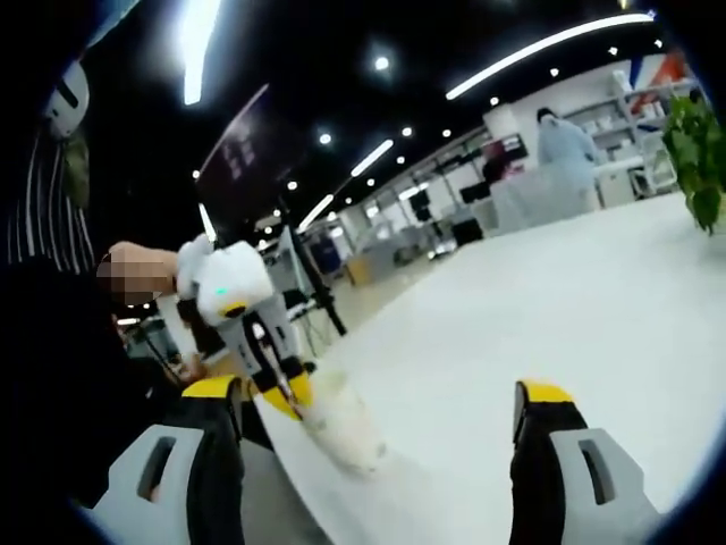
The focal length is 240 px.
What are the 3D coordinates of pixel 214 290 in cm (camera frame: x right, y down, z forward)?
(-12.8, 1.1, 16.1)

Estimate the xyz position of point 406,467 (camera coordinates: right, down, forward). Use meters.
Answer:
(0.036, 0.220, 0.212)

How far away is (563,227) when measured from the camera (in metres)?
0.717

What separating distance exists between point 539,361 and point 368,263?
5325mm

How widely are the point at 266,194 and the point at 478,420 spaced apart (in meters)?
0.778

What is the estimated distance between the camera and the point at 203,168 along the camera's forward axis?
2.425ft

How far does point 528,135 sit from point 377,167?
11.297ft

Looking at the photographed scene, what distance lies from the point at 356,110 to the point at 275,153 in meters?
3.223

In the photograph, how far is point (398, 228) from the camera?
5470mm

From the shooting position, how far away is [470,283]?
2.269 feet

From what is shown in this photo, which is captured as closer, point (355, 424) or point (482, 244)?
point (355, 424)

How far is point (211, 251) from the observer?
0.561 feet

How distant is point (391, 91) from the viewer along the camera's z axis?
2.789 meters

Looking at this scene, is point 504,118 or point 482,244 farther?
point 504,118

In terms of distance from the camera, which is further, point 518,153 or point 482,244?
point 518,153

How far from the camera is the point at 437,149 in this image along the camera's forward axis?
16.755 feet

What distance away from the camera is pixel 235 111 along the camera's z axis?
1.842 meters

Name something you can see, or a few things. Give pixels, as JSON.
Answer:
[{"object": "person", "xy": [565, 149]}]
